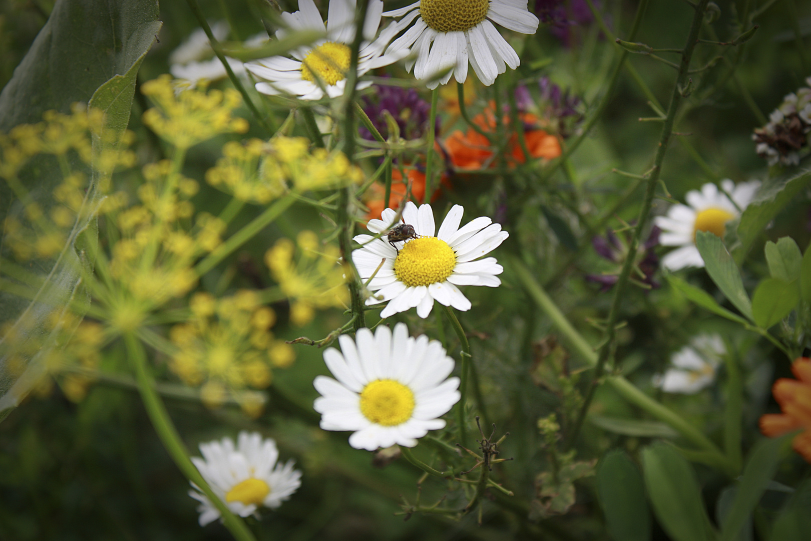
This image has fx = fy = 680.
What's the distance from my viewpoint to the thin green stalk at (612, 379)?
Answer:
Approx. 199 mm.
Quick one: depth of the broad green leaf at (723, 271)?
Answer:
Approx. 171 mm.
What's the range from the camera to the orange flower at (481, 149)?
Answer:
Approx. 210 mm.
